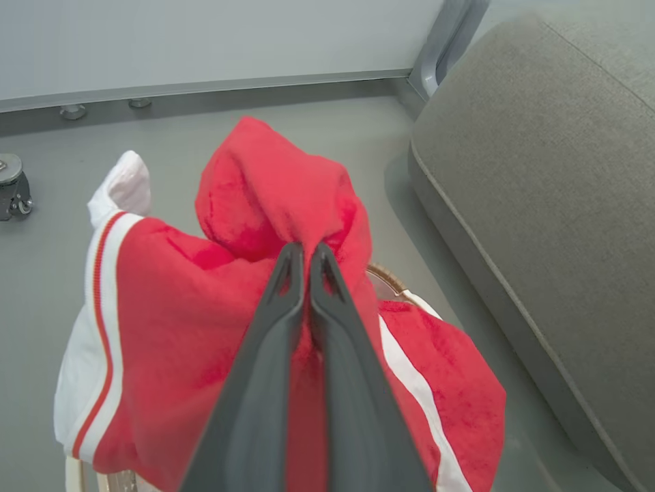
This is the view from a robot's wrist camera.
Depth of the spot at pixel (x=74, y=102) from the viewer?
Approximately 450 mm.
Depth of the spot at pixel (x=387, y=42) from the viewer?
Approximately 620 mm.
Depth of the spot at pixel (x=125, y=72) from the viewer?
Approximately 451 mm.
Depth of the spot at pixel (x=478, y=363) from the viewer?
Approximately 290 mm.
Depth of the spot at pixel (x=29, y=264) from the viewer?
Approximately 386 mm.
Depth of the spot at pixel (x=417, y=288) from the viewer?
Approximately 530 mm.
